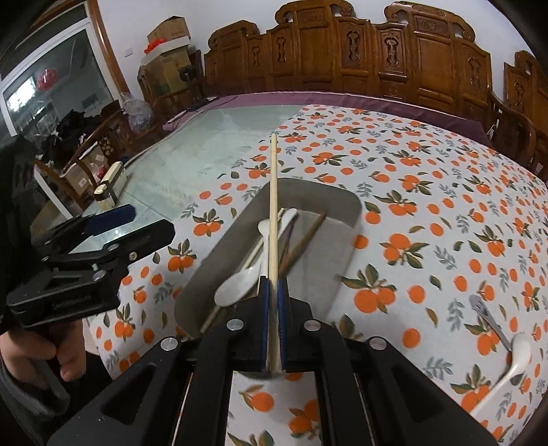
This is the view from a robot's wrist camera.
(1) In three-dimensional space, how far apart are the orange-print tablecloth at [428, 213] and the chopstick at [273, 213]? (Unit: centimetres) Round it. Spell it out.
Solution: Twenty-four centimetres.
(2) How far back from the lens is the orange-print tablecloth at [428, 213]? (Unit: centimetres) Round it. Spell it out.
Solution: Twenty-four centimetres.
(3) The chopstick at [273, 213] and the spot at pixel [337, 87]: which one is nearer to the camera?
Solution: The chopstick at [273, 213].
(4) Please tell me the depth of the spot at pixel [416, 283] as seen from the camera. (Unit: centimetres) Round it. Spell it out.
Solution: Nineteen centimetres.
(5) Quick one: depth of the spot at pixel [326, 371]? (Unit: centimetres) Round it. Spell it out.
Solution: Six centimetres.
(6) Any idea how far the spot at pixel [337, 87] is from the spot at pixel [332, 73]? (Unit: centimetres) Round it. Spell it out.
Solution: Nine centimetres.
